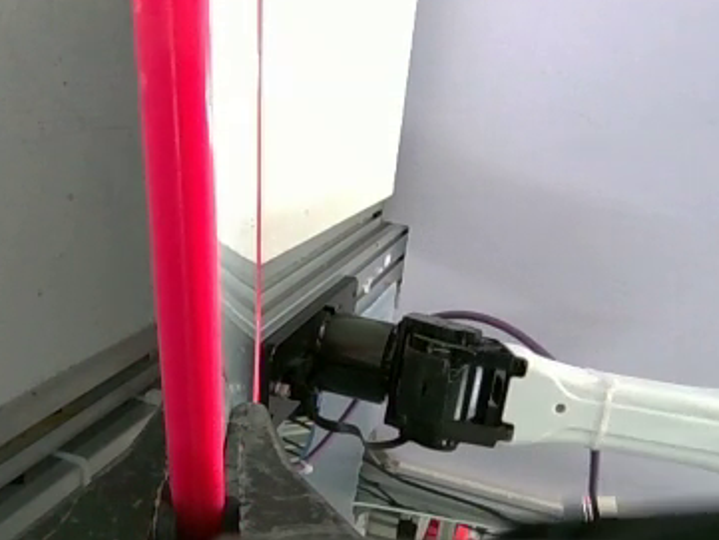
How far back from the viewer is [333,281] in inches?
25.45

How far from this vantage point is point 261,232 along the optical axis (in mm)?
473

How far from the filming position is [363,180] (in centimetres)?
67.5

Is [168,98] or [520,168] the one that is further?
[520,168]

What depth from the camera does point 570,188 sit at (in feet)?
2.66

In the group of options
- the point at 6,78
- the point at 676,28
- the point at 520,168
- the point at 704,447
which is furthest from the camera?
the point at 520,168

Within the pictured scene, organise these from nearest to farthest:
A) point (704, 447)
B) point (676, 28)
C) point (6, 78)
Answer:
point (6, 78), point (704, 447), point (676, 28)

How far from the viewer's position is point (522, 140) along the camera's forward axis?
80.9 centimetres

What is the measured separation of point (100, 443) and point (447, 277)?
1.874 feet

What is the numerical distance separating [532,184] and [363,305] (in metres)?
0.21

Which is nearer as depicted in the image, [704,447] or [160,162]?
[160,162]

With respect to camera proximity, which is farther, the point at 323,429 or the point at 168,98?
the point at 323,429

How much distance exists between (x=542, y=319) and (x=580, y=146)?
0.18 meters

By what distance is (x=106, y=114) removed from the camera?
11.65 inches

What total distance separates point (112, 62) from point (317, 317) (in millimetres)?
323

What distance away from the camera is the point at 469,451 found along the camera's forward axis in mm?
910

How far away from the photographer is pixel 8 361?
26.0 cm

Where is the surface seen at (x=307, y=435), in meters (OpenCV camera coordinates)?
(-0.044, 0.138, 0.646)

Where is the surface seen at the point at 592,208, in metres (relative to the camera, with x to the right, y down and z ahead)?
(0.224, -0.058, 0.809)

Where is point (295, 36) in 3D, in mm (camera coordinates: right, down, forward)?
(-39, -138, 475)

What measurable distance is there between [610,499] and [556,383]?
15.21 inches

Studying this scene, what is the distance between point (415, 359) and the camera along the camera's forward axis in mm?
547

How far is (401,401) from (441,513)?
416 mm
